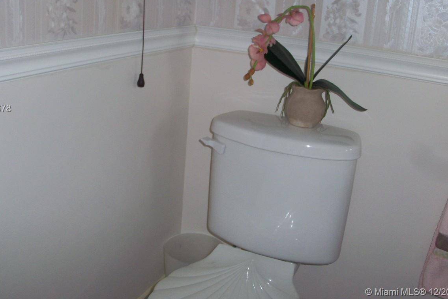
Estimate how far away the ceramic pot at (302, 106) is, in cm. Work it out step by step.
Edges: (283, 108), (326, 108)
Physical size ≈ 12.4 cm
Size in the image = 326 - 283 = 43 px
Focal length ≈ 510 px
Depth = focal length · physical size / size in the image = 510 · 12.4 / 43 = 147.1 cm
